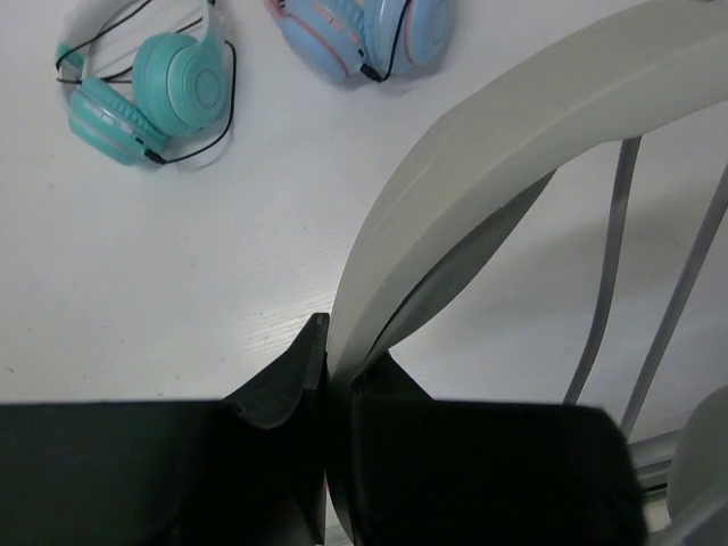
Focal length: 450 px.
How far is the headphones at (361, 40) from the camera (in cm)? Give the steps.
Physical size ≈ 13.1 cm
Opposite edges: (288, 40), (445, 40)
Size in the image = 445 - 288 = 157 px
Depth = focal length · physical size / size in the image = 450 · 13.1 / 157 = 37.5 cm
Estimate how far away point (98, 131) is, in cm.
38.9
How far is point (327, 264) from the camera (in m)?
0.413
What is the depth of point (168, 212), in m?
0.449
